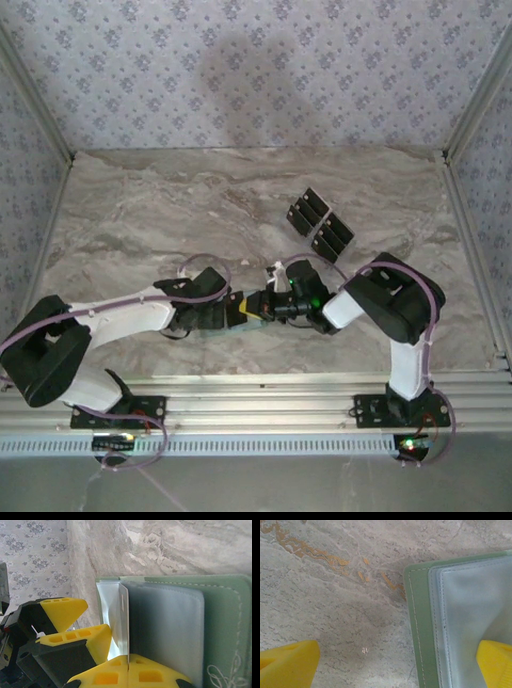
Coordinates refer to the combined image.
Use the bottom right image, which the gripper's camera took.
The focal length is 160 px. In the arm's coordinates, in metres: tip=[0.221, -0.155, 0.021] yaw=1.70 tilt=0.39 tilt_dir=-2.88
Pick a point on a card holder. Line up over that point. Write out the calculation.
Card holder: pixel (421, 625)
Where the gripper would land: (398, 642)
Gap right in the image: about 0.014 m
Gap up in the image: about 0.011 m
Image right, in the arm's axes = (cos(yaw), sin(yaw)) = (cos(1.70), sin(1.70)) = (-0.129, 0.992)
Image up, in the arm's axes = (-sin(yaw), cos(yaw)) = (-0.992, -0.129)
Move = gap right * image right + gap up * image up = 0.014 * (-0.129, 0.992) + 0.011 * (-0.992, -0.129) = (-0.013, 0.012) m
New position = tip + move = (0.221, -0.155) + (-0.013, 0.012) = (0.208, -0.143) m
Distance to move = sqrt((-0.013)^2 + 0.012^2) = 0.018 m
Lined up already (within 0.02 m)? 0.018 < 0.02, so yes
